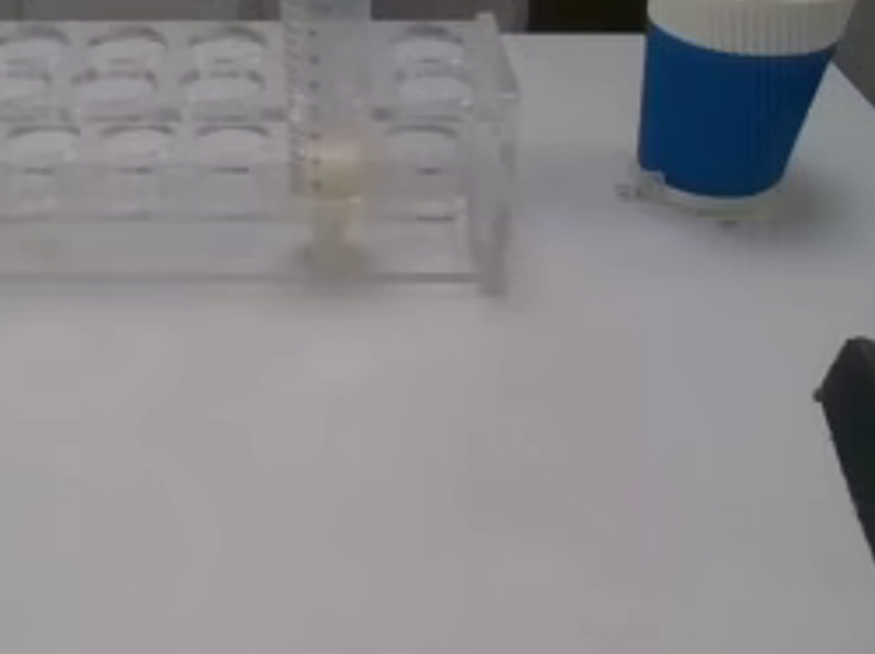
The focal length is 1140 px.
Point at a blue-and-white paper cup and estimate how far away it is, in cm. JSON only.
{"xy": [743, 40], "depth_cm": 40.6}
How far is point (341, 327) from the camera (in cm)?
39.5
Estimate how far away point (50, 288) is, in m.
0.415
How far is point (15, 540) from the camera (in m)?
0.318
